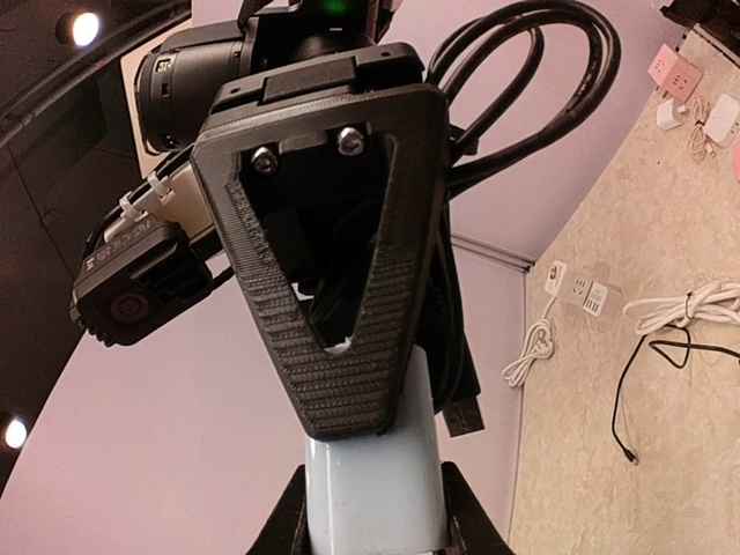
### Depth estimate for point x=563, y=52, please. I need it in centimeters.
62.2 centimeters

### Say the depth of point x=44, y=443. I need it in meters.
0.566 meters

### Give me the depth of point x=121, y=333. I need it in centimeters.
13.3 centimeters

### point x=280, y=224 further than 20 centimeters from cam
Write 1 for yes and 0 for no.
0

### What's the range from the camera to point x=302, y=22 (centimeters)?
17.0 centimeters

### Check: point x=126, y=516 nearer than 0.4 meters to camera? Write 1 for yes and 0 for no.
0

